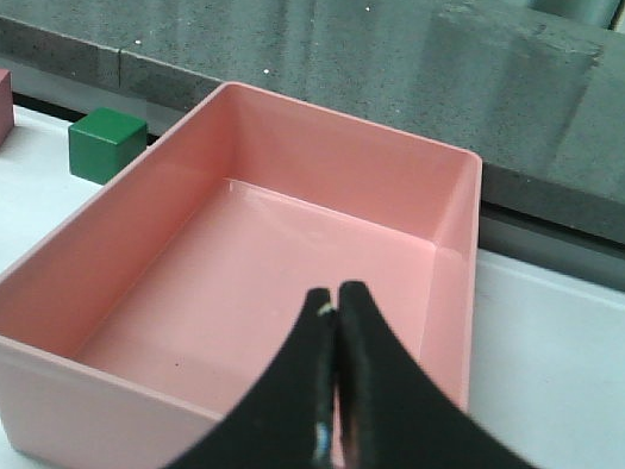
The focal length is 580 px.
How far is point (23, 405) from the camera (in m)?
0.291
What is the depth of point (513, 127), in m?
0.594
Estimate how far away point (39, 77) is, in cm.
58.6
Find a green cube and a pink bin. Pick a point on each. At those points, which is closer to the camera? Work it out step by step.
Green cube: pixel (107, 138), depth: about 50.6 cm
Pink bin: pixel (129, 331), depth: about 39.5 cm
Compare the depths: 39.5 < 50.6
Answer: pink bin
